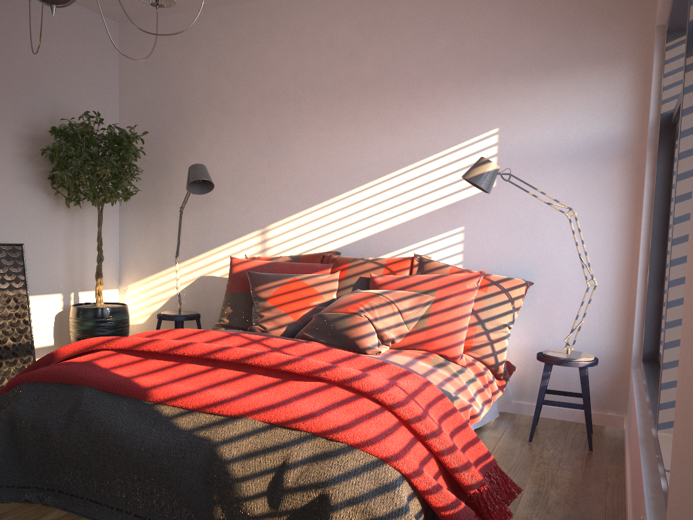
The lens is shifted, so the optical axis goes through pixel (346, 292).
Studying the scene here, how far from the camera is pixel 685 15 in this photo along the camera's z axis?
3.03m

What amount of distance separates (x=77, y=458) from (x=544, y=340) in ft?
9.21

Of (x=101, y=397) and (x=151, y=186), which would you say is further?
(x=151, y=186)

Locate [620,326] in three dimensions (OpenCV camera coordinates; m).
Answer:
(1.68, 0.21, 3.68)

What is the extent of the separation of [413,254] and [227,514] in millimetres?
2499

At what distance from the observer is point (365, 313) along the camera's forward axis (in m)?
3.25

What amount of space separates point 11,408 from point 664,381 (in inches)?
100

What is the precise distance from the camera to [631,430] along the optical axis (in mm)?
2943

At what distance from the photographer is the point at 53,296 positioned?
4736 millimetres

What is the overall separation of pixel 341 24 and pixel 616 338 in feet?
9.38

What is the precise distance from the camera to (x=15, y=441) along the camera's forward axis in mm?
2503

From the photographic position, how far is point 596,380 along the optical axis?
3.76 metres

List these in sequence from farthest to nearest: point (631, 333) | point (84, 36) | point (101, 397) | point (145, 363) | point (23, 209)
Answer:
point (84, 36) → point (23, 209) → point (631, 333) → point (145, 363) → point (101, 397)

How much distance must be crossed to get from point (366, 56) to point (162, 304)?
2643 mm

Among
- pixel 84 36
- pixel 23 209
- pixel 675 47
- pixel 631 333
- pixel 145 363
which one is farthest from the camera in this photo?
pixel 84 36

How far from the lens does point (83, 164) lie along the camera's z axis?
4244 mm

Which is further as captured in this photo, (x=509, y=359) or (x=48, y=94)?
(x=48, y=94)

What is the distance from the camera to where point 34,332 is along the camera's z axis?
460 centimetres

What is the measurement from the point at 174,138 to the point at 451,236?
8.19ft

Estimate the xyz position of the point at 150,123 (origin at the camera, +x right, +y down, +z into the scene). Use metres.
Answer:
(-1.66, -1.44, 5.09)

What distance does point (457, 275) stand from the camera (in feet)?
11.7

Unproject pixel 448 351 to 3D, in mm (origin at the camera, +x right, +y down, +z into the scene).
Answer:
(557, 317, 3276)

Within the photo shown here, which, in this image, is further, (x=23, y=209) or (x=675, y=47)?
(x=23, y=209)
